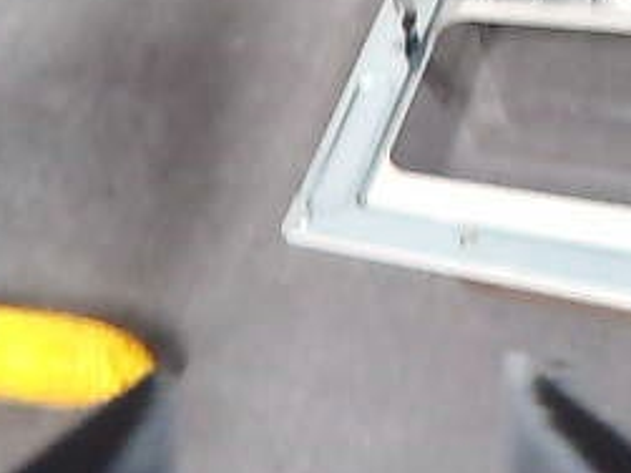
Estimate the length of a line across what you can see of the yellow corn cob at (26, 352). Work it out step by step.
Actual size ≈ 4.2 cm
Endpoints: (19, 401), (33, 309)
Size in pixels = √((33 − 19)² + (401 − 309)²) = 93 px
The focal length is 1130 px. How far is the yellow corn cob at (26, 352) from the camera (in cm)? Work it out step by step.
Distance from the camera = focal length × actual size ÷ size in pixels = 1130 × 4.2 ÷ 93 = 51.0 cm
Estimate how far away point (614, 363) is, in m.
0.459
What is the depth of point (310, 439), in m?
0.488
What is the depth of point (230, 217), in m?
0.562
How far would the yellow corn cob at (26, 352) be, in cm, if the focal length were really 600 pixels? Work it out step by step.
Distance from the camera = focal length × actual size ÷ size in pixels = 600 × 4.2 ÷ 93 = 27.1 cm
